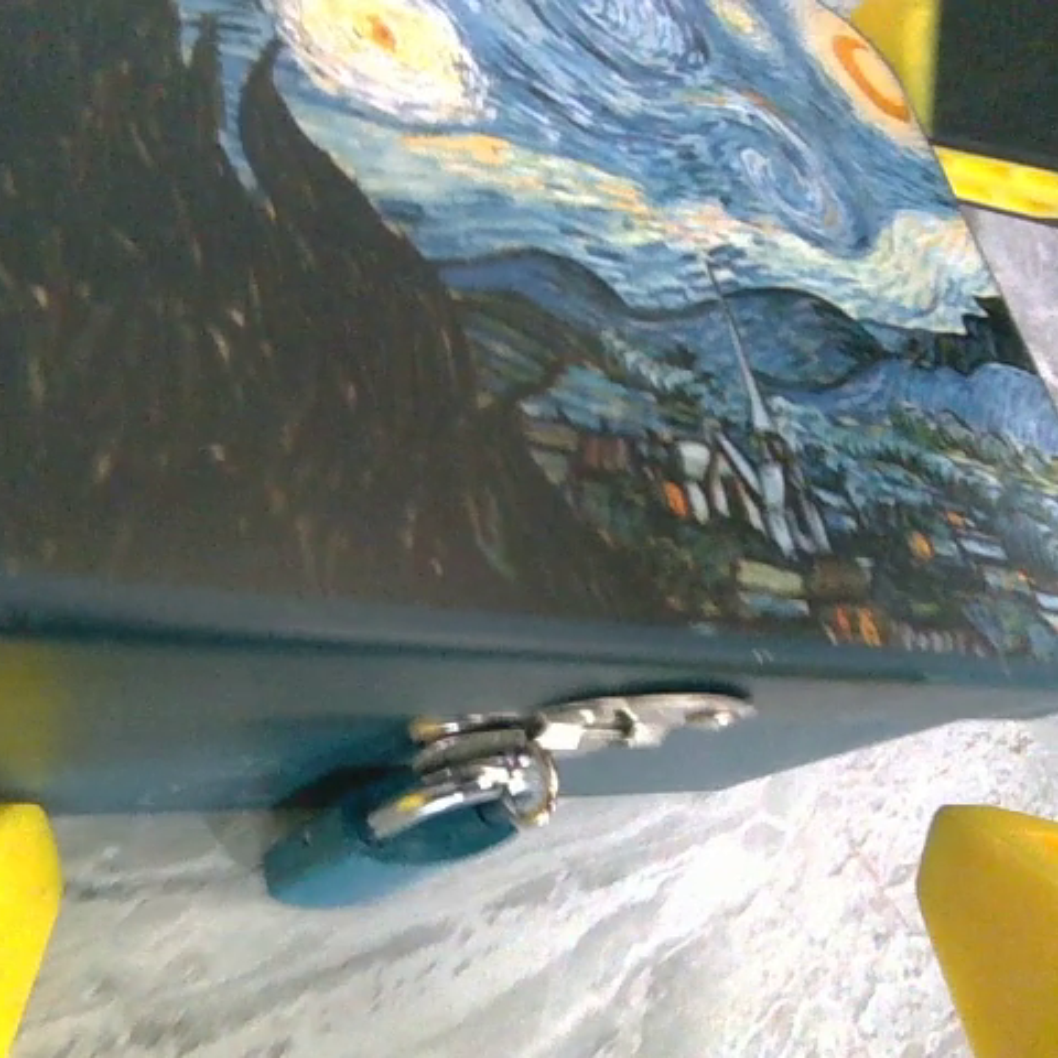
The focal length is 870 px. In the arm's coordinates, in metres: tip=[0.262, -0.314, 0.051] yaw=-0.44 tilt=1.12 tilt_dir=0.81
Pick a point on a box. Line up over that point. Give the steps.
Box: at (642, 441)
Going straight down, the gripper lands at: (476, 849)
Error right in the image ~ -0.006 m, after correcting for the viewing angle (in raw pixels, the point is right of the landing spot)
Error up in the image ~ 0.028 m
Image right, in the arm's axes = (cos(yaw), sin(yaw)) = (cos(-0.44), sin(-0.44)) = (0.905, -0.426)
Image up, in the arm's axes = (-sin(yaw), cos(yaw)) = (0.426, 0.905)
Move = error right * image right + error up * image up = -0.006 * (0.905, -0.426) + 0.028 * (0.426, 0.905) = (0.006, 0.028) m
Target = tip + move = (0.262, -0.314) + (0.006, 0.028) = (0.268, -0.286) m
Length of the move = sqrt(0.006**2 + 0.028**2) = 0.029 m
Already lined up (within 0.02 m)? 0.029 >= 0.02, so no
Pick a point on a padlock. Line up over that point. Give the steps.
Padlock: at (386, 827)
Going straight down, the gripper lands at: (476, 849)
Error right in the image ~ -0.010 m
Error up in the image ~ 0.002 m
Image right, in the arm's axes = (cos(yaw), sin(yaw)) = (cos(-0.44), sin(-0.44)) = (0.905, -0.426)
Image up, in the arm's axes = (-sin(yaw), cos(yaw)) = (0.426, 0.905)
Move = error right * image right + error up * image up = -0.010 * (0.905, -0.426) + 0.002 * (0.426, 0.905) = (-0.008, 0.006) m
Target = tip + move = (0.262, -0.314) + (-0.008, 0.006) = (0.254, -0.308) m
Length of the move = sqrt((-0.008)**2 + 0.006**2) = 0.010 m
Already lined up (within 0.02 m)? 0.010 < 0.02, so yes
